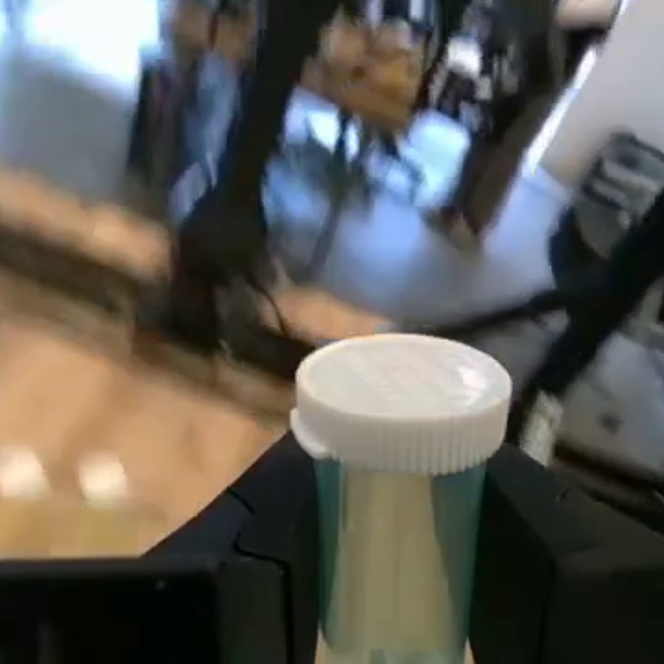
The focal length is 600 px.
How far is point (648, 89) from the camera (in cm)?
382.2
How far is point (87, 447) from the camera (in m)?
0.50
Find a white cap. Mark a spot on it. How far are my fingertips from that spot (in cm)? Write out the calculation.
Where the fingertips would meet: pixel (376, 442), depth ≈ 11.0 cm
White cap: pixel (403, 395), depth ≈ 7.4 cm
Forward = object depth - fingertip depth = 7.4 - 11.0 = -3.6 cm
Right of the fingertips ≈ 0.0 cm
Down from the fingertips ≈ -1.2 cm
Distance = sqrt(forward^2 + right^2 + down^2) = sqrt((-3.6)^2 + 0.0^2 + (-1.2)^2) = 3.8 cm
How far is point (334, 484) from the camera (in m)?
0.08
